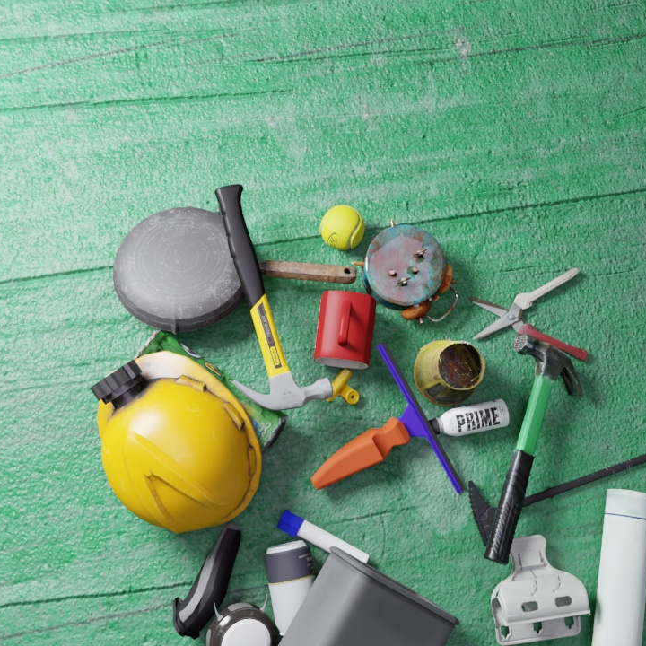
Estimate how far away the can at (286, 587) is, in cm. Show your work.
Opposite edges: (273, 545), (285, 633)
Physical span parallel to the image plane: about 12.0 cm
Apparent span = sqrt((285 - 273)^2 + (633 - 545)^2) = 89 px
Focal length: about 820 px
Depth = focal length * physical span / apparent span = 820 * 12.0 / 89 = 110.6 cm
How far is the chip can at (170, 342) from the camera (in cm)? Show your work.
Opposite edges: (148, 338), (279, 436)
Physical span parallel to the image plane: about 22.8 cm
Apparent span = sqrt((279 - 148)^2 + (436 - 338)^2) = 164 px
Depth = focal length * physical span / apparent span = 820 * 22.8 / 164 = 114.0 cm
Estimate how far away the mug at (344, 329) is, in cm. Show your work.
Opposite edges: (350, 291), (340, 368)
Physical span parallel to the image plane: about 10.9 cm
Apparent span = sqrt((350 - 340)^2 + (368 - 291)^2) = 78 px
Depth = focal length * physical span / apparent span = 820 * 10.9 / 78 = 114.6 cm
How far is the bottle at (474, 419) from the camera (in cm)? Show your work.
Opposite edges: (431, 427), (508, 411)
Physical span parallel to the image plane: about 11.4 cm
Apparent span = sqrt((508 - 431)^2 + (427 - 411)^2) = 79 px
Depth = focal length * physical span / apparent span = 820 * 11.4 / 79 = 118.3 cm
